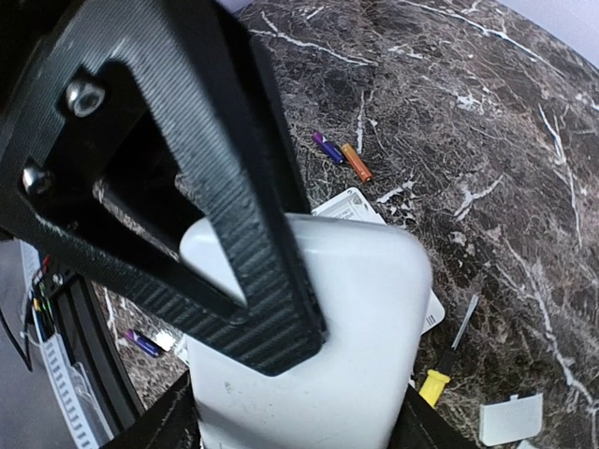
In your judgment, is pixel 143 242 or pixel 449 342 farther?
pixel 449 342

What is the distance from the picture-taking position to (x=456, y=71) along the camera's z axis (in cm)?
31.3

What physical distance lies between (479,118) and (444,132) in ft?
0.16

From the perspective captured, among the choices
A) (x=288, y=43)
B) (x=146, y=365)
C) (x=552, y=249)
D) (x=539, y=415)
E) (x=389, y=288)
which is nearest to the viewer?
(x=389, y=288)

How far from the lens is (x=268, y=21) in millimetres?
424

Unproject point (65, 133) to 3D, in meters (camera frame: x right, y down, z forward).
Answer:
(-0.039, -0.016, 0.045)

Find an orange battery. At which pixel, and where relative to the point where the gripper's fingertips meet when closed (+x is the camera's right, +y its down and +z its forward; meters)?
[356,162], offset (0.060, -0.110, 0.195)

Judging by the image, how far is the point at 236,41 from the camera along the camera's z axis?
72 mm

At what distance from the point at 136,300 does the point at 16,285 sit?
0.49 m

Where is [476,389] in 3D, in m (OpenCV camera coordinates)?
(0.148, 0.131, 0.202)

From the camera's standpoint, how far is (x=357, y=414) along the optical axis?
0.06 metres

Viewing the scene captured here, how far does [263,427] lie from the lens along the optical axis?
0.07m

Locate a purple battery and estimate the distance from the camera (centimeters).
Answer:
(328, 147), 30.0 centimeters

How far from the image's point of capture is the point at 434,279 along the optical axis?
0.24 meters

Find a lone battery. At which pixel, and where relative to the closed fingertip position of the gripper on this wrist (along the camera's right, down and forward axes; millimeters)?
(142,343), offset (-143, 63, 180)

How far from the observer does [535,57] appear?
11.64 inches

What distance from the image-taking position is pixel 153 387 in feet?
0.86

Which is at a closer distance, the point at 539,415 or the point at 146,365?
the point at 539,415

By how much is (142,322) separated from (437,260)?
0.28m

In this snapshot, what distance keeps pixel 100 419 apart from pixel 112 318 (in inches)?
4.56
